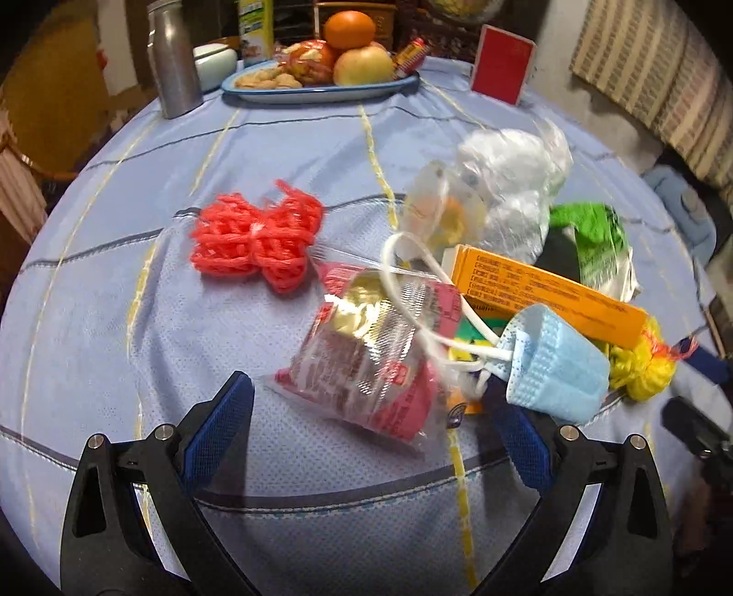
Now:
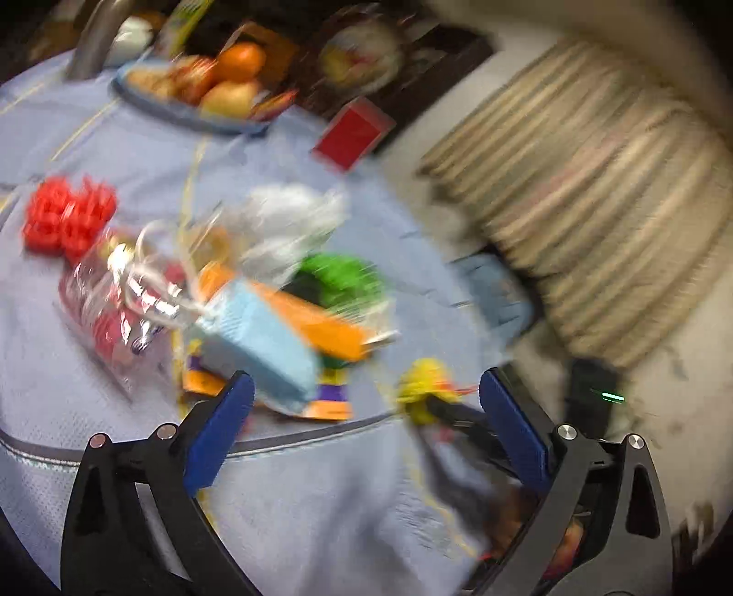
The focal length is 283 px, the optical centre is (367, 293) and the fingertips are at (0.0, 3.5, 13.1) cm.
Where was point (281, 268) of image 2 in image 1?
[531, 229]
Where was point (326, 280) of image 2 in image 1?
[581, 236]
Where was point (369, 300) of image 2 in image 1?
[615, 251]
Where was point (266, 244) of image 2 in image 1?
[507, 203]
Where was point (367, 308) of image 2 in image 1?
[613, 260]
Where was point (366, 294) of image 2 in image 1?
[613, 244]
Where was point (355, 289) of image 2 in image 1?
[604, 242]
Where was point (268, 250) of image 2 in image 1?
[511, 210]
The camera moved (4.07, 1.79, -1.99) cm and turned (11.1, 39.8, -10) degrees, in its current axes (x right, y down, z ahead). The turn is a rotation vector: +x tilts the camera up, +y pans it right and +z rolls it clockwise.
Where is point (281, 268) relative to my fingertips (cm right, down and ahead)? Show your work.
Same point in image 1: (531, 229)
Lens distortion: too large to triangulate
Estimated depth ≈ 17.2 cm
Right of the camera ≈ -5.4 cm
Down from the camera ≈ -1.6 cm
Offset = (right, down, depth) - fingertips = (-5.4, -1.6, 17.2) - (0.0, 3.5, 13.1) = (-5.4, -5.1, 4.1) cm
Between the fingers? no
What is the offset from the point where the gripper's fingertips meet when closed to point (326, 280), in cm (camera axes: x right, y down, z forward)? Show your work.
Same point in image 1: (581, 236)
Lens distortion: too large to triangulate
Estimated depth ≈ 18.3 cm
Right of the camera = (x - centre x) · depth / focal length = (326 - 367) · 18.3 / 283 = -2.7 cm
Down from the camera = (y - centre y) · depth / focal length = (280 - 293) · 18.3 / 283 = -0.8 cm
Offset = (right, down, depth) - fingertips = (-2.7, -0.8, 18.3) - (0.0, 3.5, 13.1) = (-2.7, -4.3, 5.2) cm
Between the fingers? no
